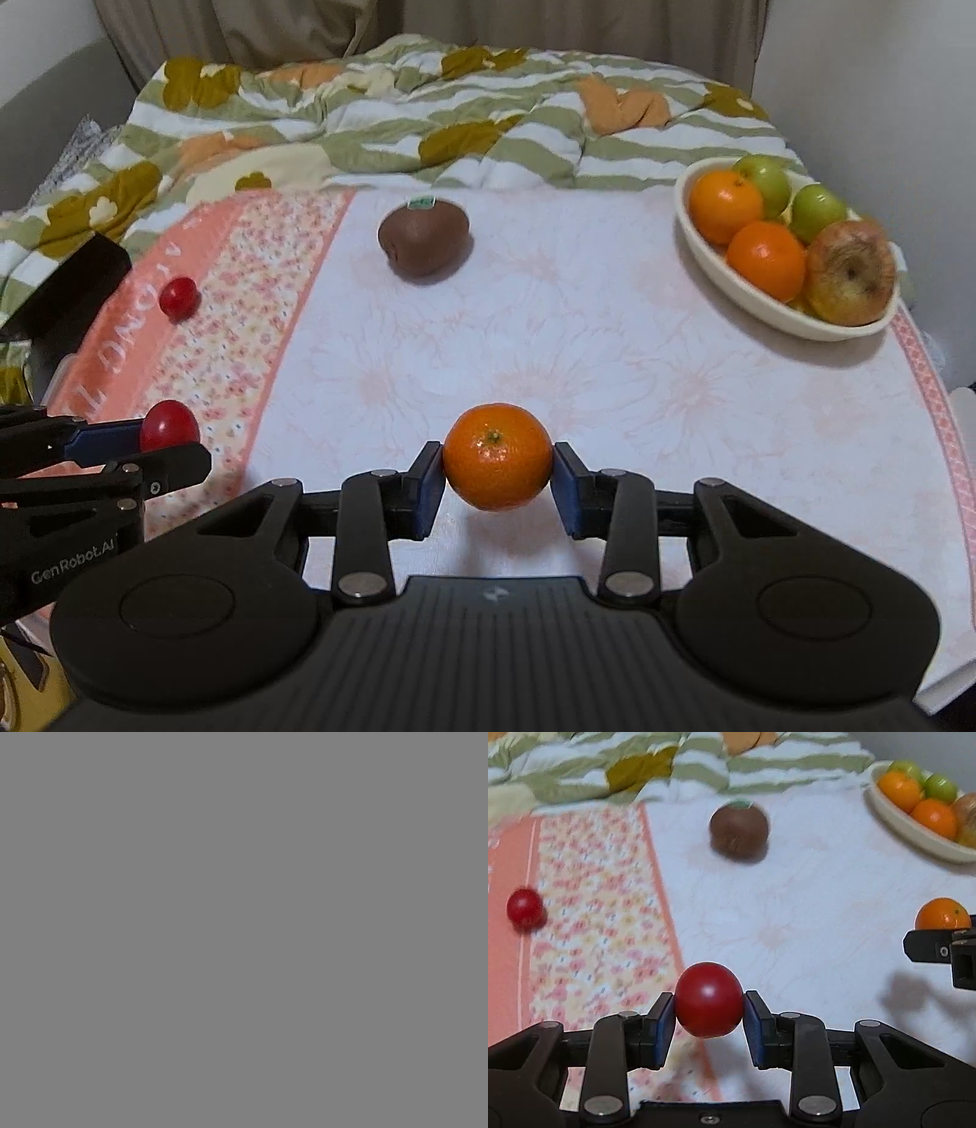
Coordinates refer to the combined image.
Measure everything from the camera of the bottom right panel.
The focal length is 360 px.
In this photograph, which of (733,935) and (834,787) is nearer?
(733,935)

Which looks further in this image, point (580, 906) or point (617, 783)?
point (617, 783)

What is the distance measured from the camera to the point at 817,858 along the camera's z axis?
337 mm

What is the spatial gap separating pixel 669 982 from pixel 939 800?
0.42 m

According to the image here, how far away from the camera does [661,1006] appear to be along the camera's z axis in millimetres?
130

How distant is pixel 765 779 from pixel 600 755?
41.0cm

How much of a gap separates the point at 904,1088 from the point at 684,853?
0.934 ft

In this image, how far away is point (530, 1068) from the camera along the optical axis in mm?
70

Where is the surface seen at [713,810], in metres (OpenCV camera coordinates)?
(-0.019, -0.124, 0.365)

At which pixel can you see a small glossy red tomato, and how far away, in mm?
(709, 1006), 140 mm

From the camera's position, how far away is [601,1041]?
0.290 feet

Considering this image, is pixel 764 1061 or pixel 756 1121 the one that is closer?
pixel 756 1121

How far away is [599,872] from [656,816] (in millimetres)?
93

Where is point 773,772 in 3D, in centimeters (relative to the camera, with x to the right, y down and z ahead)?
(10.5, -38.4, 82.9)

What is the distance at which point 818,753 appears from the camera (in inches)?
35.39

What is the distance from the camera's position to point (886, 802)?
1.201 ft

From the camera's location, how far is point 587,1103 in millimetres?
61

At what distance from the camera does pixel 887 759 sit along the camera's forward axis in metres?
1.08
